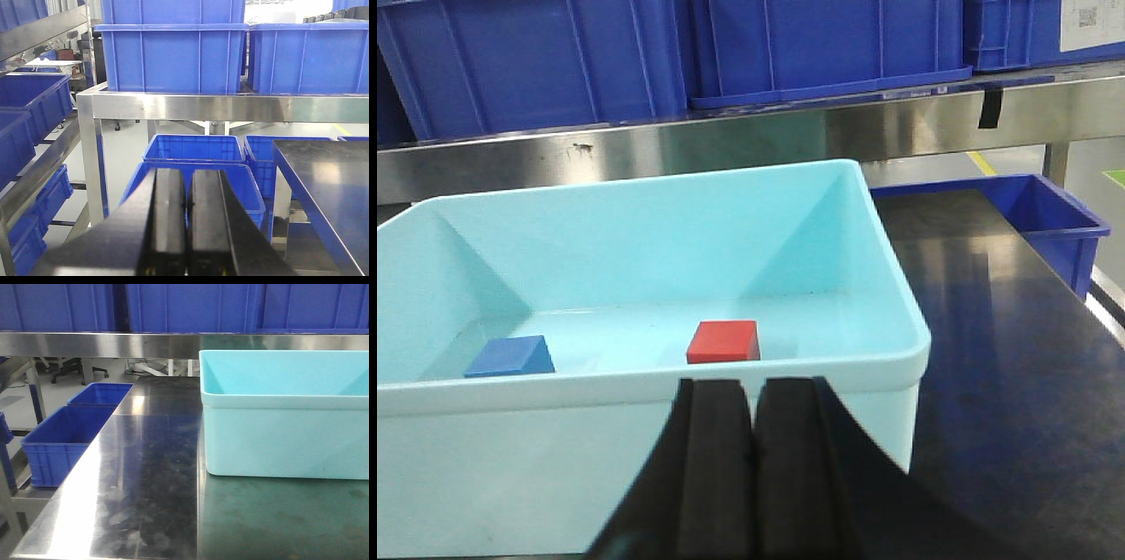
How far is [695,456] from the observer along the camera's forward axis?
8.8cm

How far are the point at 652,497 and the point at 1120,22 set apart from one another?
2.491 ft

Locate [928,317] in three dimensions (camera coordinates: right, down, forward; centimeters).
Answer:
(12.0, 3.9, 39.1)

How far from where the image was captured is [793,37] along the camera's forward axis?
673 mm

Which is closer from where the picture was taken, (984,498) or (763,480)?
(763,480)

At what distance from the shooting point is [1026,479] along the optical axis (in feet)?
0.86

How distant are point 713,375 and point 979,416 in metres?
0.18

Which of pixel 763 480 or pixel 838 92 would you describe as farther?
pixel 838 92

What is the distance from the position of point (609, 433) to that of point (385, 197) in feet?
1.78

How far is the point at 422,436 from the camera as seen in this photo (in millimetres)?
221

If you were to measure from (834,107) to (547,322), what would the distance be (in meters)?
0.34

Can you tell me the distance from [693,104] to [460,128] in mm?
256

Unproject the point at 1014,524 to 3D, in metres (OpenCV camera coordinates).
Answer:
(0.111, 0.112, 0.244)

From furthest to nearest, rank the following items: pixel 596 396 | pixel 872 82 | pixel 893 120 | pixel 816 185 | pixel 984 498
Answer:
1. pixel 872 82
2. pixel 893 120
3. pixel 816 185
4. pixel 984 498
5. pixel 596 396

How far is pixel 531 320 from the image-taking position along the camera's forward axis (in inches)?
17.59

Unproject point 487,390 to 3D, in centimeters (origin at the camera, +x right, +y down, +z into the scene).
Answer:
(-9.4, 4.7, 20.7)

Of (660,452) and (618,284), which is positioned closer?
(660,452)

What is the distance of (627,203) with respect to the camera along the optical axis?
416 mm

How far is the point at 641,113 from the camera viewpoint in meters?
0.62

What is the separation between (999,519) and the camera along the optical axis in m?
0.25

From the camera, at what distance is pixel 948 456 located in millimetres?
280

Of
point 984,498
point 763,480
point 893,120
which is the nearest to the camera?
point 763,480

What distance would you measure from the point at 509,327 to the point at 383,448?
0.22 metres
